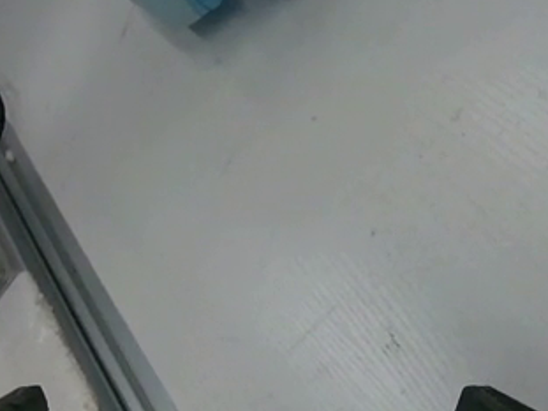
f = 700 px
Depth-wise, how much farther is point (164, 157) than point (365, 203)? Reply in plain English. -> Roughly 8.7 cm farther from the camera.
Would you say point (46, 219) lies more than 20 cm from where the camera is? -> yes
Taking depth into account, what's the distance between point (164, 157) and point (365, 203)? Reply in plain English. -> It's about 14.4 cm.
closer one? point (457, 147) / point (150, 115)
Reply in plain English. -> Point (457, 147) is nearer.
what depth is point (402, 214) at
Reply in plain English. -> It's roughly 32.9 cm from the lens.
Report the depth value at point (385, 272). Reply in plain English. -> Looks like 32.4 cm.
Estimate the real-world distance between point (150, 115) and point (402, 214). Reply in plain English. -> 19.3 cm
